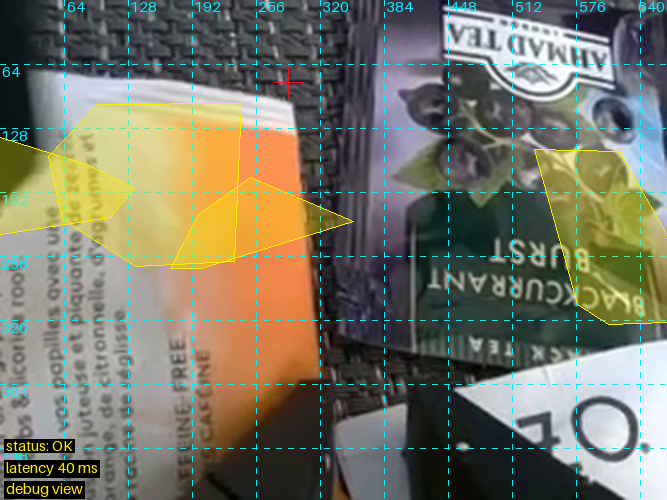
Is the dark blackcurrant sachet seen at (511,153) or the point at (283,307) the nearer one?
point at (283,307)
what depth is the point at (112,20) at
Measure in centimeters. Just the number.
12.6
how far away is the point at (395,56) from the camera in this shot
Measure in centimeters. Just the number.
13.5
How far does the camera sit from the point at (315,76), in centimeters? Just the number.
13.1
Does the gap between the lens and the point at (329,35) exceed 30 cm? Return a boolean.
false
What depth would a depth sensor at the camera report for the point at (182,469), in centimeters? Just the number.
9.9
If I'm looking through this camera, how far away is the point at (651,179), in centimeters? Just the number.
13.8
